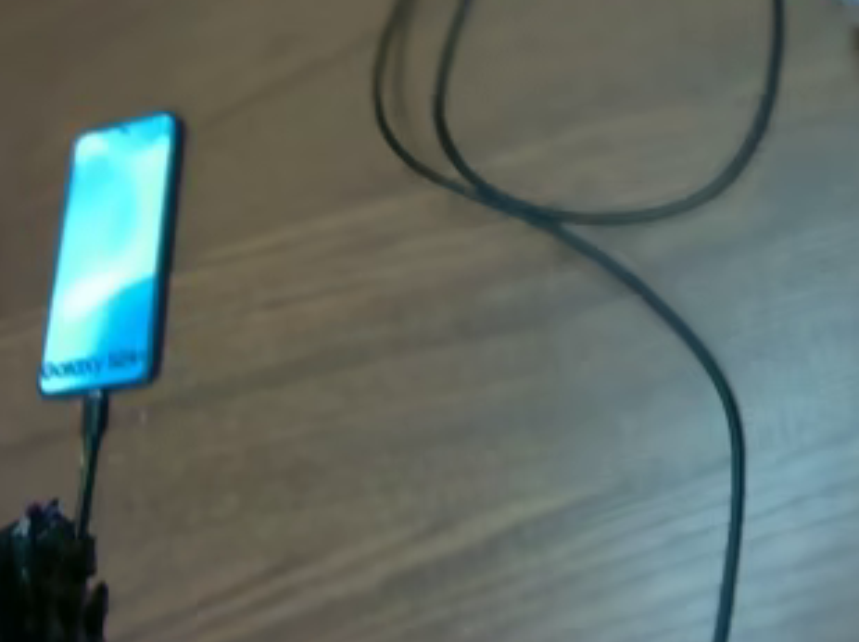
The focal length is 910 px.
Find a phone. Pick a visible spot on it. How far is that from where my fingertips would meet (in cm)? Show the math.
Where the fingertips would meet: pixel (543, 566), depth: about 9.5 cm
Phone: pixel (112, 276), depth: about 49.1 cm
Ahead = object depth - fingertip depth = 49.1 - 9.5 = 39.6 cm
Right of the fingertips: about -23.6 cm
Down from the fingertips: about -1.2 cm
Straight-line distance = sqrt(ahead^2 + right^2 + down^2) = sqrt(39.6^2 + (-23.6)^2 + (-1.2)^2) = 46.1 cm
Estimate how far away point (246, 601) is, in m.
0.407
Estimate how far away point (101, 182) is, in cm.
51.7
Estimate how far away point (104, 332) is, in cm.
48.0
